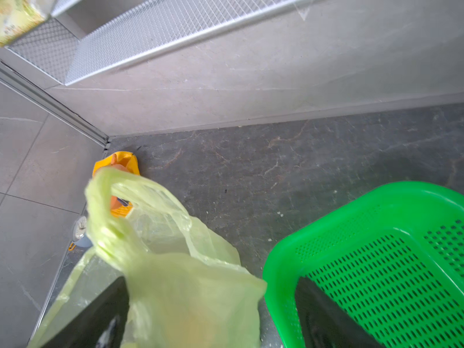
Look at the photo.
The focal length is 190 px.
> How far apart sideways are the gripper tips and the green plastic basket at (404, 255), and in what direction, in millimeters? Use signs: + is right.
281
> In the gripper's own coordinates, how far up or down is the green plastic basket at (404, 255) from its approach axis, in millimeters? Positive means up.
-144
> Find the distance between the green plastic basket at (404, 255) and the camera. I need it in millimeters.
291
